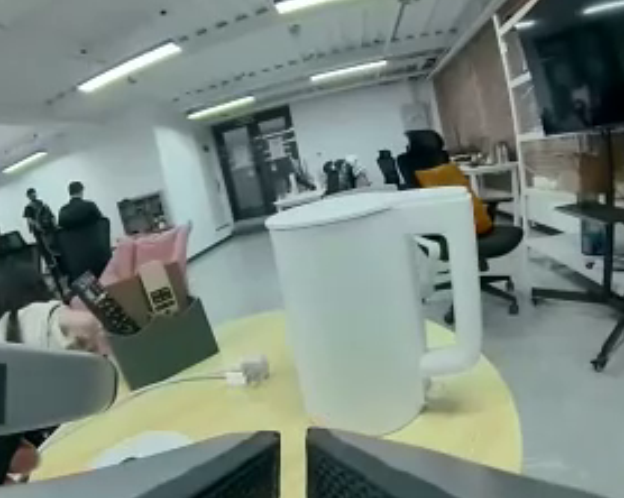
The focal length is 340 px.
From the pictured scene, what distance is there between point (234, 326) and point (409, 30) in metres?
5.459

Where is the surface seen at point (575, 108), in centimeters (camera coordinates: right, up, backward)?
(131.0, 69.7, -139.1)

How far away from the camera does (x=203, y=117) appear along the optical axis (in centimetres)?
519.2

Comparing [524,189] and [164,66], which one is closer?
[524,189]

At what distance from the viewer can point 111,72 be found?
2.822 metres

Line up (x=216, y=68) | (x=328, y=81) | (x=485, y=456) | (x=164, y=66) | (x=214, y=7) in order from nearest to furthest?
(x=485, y=456), (x=214, y=7), (x=164, y=66), (x=216, y=68), (x=328, y=81)

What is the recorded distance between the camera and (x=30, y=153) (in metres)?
4.452

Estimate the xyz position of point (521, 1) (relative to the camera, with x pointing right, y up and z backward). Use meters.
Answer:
(2.093, 2.441, -2.644)

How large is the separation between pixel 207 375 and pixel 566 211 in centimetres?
181.7

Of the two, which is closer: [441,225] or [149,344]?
[441,225]

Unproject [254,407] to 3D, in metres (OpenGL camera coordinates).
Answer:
(-0.069, -0.196, -0.388)

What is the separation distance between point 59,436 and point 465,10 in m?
5.573

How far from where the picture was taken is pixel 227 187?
539.9 centimetres

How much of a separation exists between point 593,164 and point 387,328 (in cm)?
221.3

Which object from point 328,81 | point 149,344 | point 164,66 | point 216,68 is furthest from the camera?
point 328,81

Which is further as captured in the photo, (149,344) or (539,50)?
(539,50)

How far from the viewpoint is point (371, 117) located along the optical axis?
209.17 inches

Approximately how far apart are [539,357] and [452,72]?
5.131 metres

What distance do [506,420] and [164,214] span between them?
5.246 metres

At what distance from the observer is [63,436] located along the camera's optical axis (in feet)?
1.175

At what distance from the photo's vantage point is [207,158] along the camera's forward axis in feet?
17.645

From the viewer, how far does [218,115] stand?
5.163 m

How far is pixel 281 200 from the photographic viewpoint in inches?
165.04
